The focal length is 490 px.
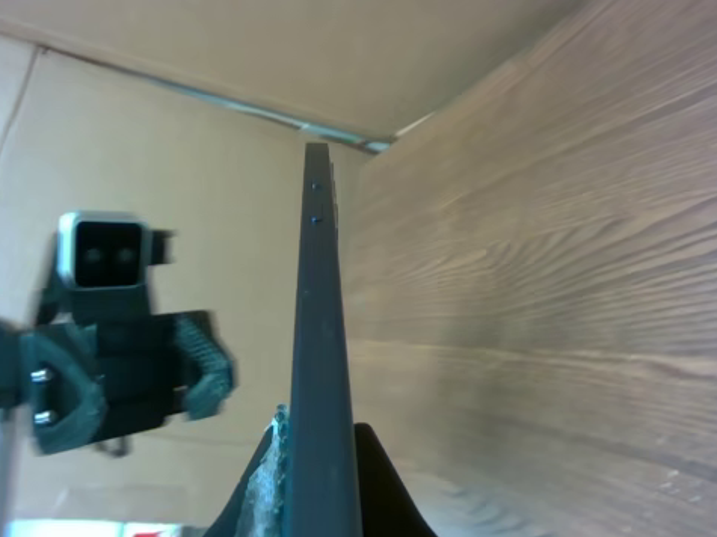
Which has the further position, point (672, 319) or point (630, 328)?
point (630, 328)

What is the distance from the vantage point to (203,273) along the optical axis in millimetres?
939

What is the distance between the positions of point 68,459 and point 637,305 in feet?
2.955

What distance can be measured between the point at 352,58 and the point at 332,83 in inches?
3.71

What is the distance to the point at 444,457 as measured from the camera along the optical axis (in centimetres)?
61.4

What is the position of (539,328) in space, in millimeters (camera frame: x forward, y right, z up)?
(509, 185, -61)

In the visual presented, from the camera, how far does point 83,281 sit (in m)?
0.277

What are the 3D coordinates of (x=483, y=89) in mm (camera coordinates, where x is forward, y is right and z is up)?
(690, 174, 249)

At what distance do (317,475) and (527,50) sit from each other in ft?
2.193

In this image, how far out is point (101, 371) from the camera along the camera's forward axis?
0.276m

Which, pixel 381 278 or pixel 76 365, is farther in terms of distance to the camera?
pixel 381 278

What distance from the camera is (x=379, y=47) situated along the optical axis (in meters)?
0.697

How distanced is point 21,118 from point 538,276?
2.943ft

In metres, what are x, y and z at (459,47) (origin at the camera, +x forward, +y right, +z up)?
(0.665, 0.136, 0.298)

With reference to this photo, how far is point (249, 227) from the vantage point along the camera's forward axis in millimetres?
994

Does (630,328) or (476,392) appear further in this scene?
(476,392)

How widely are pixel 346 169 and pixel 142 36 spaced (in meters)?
0.480

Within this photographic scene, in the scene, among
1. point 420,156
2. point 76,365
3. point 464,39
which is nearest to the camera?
point 76,365

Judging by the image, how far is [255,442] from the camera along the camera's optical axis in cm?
95.7

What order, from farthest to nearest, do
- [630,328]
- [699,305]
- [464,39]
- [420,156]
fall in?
[420,156] > [464,39] > [630,328] > [699,305]

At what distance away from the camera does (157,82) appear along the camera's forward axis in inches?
36.92

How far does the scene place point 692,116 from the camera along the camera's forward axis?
405mm

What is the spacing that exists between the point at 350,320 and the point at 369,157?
15.18 inches
